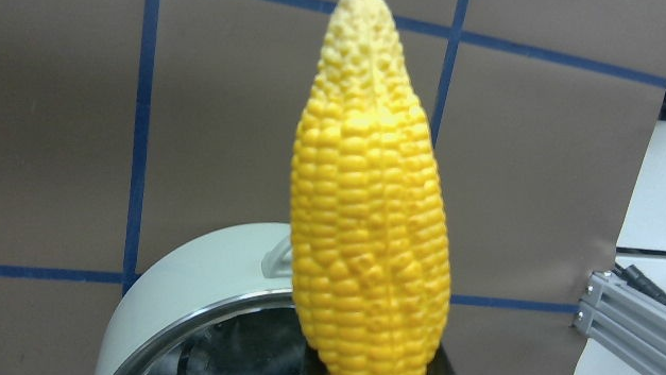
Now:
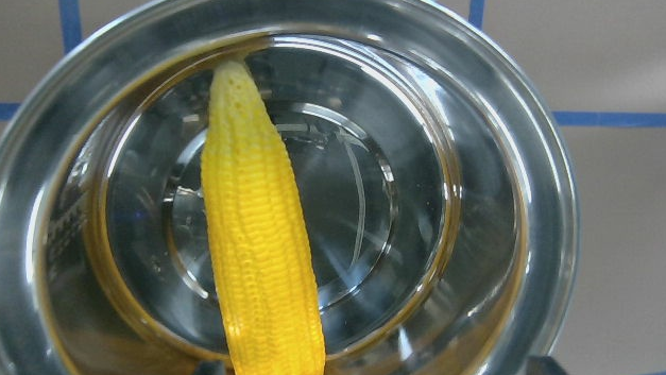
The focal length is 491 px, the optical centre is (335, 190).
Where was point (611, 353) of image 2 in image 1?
out of view
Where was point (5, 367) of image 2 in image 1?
out of view
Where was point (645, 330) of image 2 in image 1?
out of view
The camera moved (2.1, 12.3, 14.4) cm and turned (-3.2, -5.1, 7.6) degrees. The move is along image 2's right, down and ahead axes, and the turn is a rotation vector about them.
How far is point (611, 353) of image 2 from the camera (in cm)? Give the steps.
Same point in image 1: out of view, so can't triangulate
Depth by eye ≈ 40.4 cm
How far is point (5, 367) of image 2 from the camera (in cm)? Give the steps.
Same point in image 1: out of view, so can't triangulate
Depth by eye ≈ 17.3 cm
